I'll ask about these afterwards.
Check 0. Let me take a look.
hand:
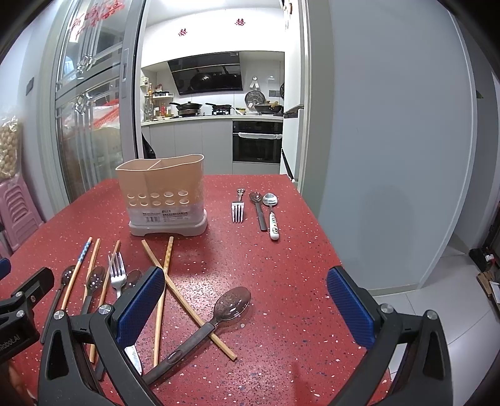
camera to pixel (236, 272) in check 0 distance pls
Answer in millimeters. 255 mm
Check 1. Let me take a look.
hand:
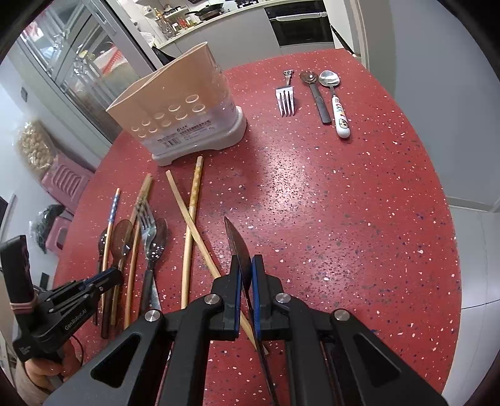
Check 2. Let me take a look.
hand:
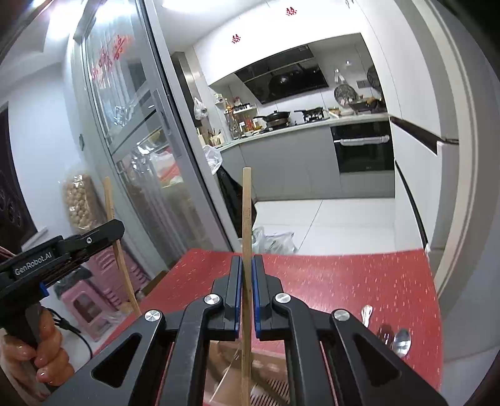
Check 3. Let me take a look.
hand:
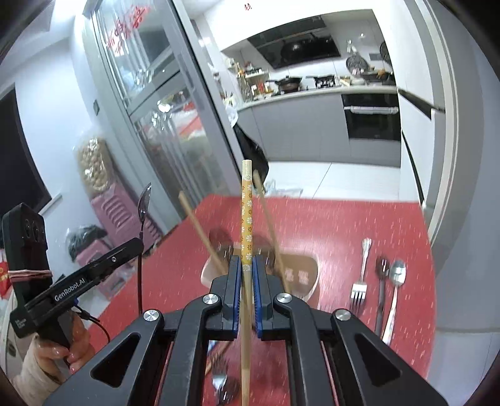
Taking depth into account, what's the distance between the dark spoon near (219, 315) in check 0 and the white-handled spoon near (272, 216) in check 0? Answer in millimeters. 234 mm
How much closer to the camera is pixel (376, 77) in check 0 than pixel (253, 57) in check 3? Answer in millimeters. 1490 mm
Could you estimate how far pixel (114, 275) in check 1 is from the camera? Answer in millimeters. 184 mm
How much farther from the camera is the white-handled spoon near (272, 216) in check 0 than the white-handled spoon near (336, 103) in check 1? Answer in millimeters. 182 mm
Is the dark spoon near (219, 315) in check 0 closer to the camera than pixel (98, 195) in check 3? yes
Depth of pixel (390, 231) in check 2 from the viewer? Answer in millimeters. 1108 mm
